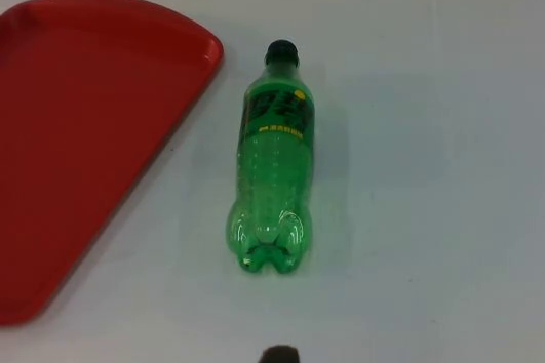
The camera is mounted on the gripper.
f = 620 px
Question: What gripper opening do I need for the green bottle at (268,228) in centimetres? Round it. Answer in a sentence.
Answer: The estimated width of the green bottle at (268,228) is 6 cm.

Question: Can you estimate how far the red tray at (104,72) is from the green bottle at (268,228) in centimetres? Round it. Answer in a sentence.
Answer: The red tray at (104,72) lies at a distance from the green bottle at (268,228) of about 30 cm.

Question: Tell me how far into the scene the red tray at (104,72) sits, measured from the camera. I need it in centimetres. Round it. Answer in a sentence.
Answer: The scene depth at the red tray at (104,72) is 63 cm.

